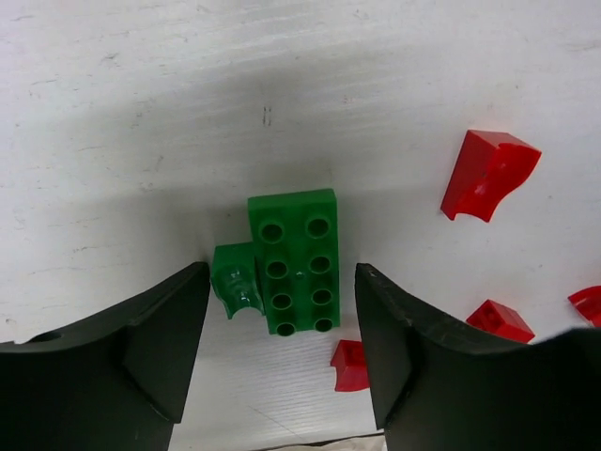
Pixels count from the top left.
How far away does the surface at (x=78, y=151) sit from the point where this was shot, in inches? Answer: 4.8 inches.
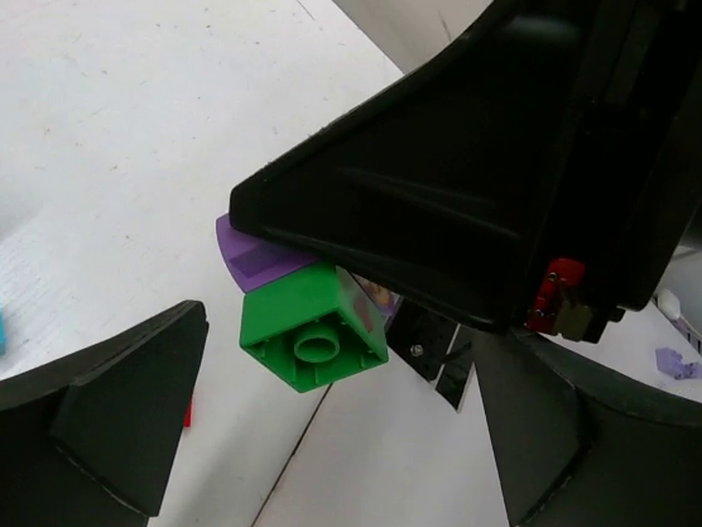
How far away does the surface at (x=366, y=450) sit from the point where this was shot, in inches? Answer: 16.5 inches.
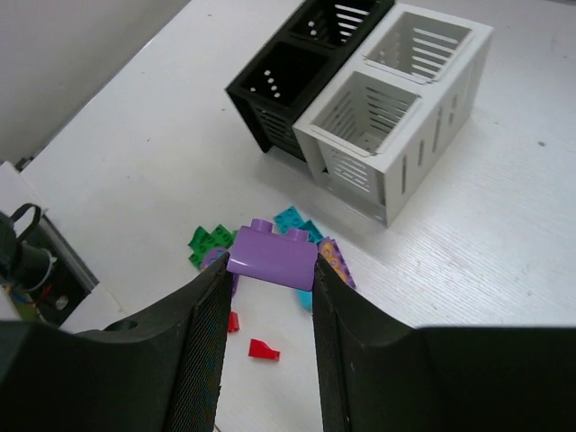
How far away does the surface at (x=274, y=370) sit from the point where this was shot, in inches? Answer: 15.4 inches.
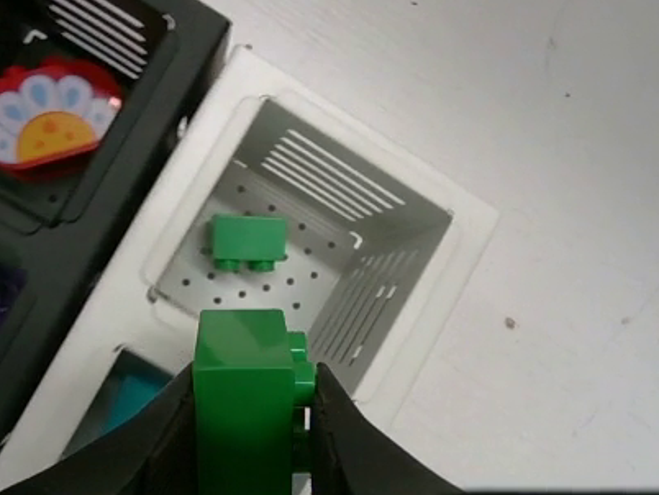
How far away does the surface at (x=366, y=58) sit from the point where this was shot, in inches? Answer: 14.1 inches.
